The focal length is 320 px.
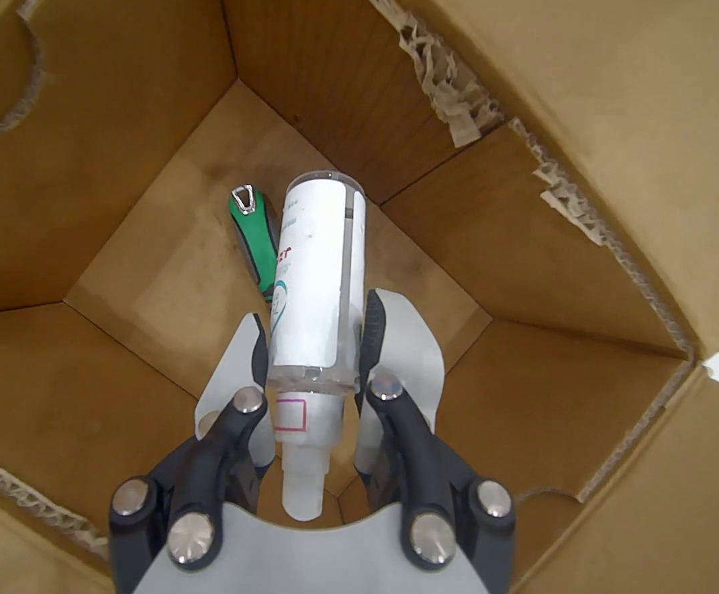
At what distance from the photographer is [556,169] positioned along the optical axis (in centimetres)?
13.5

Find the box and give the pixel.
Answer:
[129,148]

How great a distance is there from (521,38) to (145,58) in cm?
16.5

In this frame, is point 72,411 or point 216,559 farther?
point 72,411

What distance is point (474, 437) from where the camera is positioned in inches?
9.48

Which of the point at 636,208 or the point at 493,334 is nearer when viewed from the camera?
the point at 636,208

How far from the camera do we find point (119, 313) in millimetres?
239

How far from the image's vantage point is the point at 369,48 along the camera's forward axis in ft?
0.455

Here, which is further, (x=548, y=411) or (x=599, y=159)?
(x=548, y=411)

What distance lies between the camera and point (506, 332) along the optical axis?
11.33 inches

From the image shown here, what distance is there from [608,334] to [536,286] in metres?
0.047

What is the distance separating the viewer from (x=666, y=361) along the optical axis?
178mm

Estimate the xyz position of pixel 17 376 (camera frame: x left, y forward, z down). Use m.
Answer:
(0.185, 0.150, 0.043)

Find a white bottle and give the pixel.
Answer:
(313, 263)

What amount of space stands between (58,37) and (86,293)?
0.196 meters

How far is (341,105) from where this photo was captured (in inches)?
7.50

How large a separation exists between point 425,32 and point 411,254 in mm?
187

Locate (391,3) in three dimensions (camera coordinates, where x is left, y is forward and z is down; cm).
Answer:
(-1.2, 11.8, -10.7)

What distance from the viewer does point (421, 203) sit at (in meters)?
0.228
